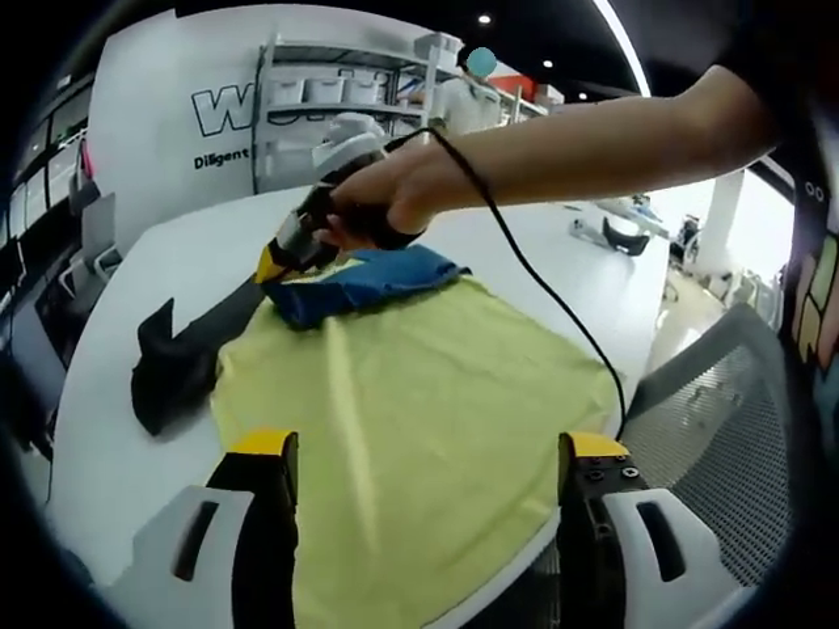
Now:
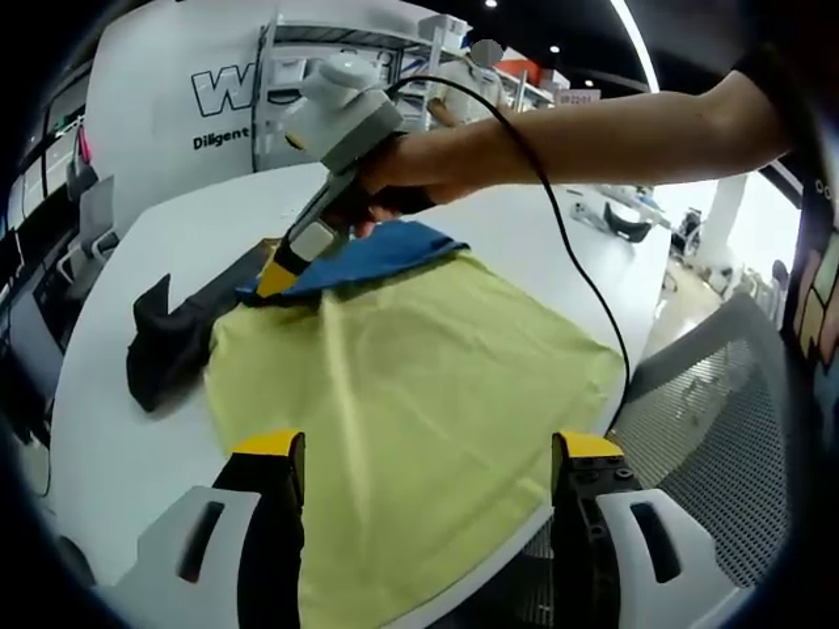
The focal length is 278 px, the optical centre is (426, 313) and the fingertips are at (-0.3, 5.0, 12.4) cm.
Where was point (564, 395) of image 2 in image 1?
[566, 415]
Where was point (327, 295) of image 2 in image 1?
[330, 319]
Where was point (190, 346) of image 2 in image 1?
[196, 371]
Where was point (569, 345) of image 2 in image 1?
[571, 364]
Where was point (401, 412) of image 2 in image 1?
[406, 434]
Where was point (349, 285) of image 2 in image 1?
[352, 310]
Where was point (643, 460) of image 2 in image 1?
[647, 473]
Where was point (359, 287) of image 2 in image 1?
[363, 312]
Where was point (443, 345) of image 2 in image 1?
[446, 368]
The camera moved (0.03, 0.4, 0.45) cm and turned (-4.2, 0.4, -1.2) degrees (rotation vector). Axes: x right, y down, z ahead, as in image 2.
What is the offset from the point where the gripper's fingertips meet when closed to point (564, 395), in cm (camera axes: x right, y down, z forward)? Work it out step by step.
Match in image 1: (566, 415)
Lens distortion: too large to triangulate
Depth ≈ 21.2 cm
Right of the camera ≈ 11.9 cm
Down from the camera ≈ 7.2 cm
Offset = (right, down, depth) - fingertips = (11.9, 7.2, 21.2) - (-0.3, 5.0, 12.4) = (12.2, 2.2, 8.8) cm
Would closing now pinch that exact spot? no
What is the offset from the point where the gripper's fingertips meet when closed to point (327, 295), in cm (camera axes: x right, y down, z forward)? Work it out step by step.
Match in image 1: (330, 319)
Lens distortion: small
Corrected for the turn = (330, 319) rotated by (4.2, -0.4, 1.2) degrees = (328, 297)
Parallax in y = 297 - 295 = 2 px, too small to triangulate
Depth ≈ 26.9 cm
Right of the camera ≈ -10.1 cm
Down from the camera ≈ -1.8 cm
Offset = (right, down, depth) - fingertips = (-10.1, -1.8, 26.9) - (-0.3, 5.0, 12.4) = (-9.8, -6.8, 14.5) cm
Would closing now pinch that exact spot? no
